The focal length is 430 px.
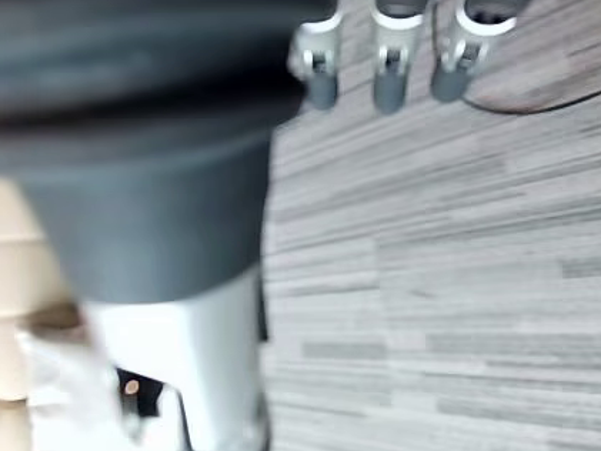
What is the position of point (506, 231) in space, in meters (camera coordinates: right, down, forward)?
(0.296, 0.009, 0.605)

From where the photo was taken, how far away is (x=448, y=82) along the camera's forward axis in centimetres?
16.5

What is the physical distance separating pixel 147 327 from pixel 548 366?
65.4 centimetres

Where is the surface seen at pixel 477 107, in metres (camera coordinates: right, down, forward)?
(0.267, -0.178, 0.626)

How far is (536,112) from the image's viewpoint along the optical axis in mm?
566

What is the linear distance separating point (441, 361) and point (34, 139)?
2.372 ft

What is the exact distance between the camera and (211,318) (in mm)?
65

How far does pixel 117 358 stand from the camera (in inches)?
2.68

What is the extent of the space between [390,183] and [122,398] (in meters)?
0.698

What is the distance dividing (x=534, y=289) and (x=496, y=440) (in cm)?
23.3

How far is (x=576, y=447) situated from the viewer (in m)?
0.558

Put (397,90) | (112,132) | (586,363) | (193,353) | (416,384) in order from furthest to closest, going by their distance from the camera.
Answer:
1. (416,384)
2. (586,363)
3. (397,90)
4. (193,353)
5. (112,132)

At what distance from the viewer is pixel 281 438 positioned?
0.927 meters

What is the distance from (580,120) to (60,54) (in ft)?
2.074

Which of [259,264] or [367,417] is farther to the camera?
[367,417]

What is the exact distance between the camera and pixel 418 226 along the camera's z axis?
0.701m

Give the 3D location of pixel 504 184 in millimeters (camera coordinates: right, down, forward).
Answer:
(295, -59, 603)

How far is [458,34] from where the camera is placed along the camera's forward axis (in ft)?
0.369

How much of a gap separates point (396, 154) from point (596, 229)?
1.042ft

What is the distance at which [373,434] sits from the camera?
0.774 metres

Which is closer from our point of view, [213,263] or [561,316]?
[213,263]

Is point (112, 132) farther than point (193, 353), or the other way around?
point (193, 353)

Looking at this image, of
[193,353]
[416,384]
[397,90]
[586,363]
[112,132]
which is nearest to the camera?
[112,132]
